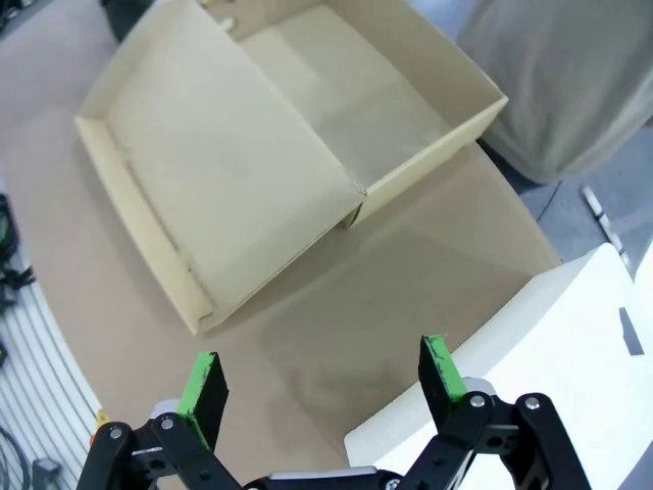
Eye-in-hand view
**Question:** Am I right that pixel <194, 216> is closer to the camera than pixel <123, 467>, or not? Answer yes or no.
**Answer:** no

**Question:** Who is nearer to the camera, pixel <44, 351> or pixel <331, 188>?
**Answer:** pixel <331, 188>

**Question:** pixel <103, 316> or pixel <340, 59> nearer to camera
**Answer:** pixel <103, 316>

